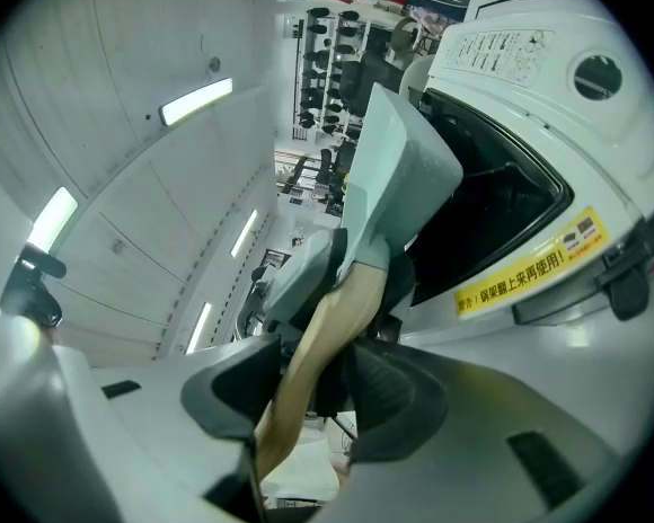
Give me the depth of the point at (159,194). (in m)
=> 1.332
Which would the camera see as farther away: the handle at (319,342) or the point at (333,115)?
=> point at (333,115)
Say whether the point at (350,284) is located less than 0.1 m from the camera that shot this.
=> yes
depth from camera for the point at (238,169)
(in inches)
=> 106.1
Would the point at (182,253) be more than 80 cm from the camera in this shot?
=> yes
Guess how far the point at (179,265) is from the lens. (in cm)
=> 196.7
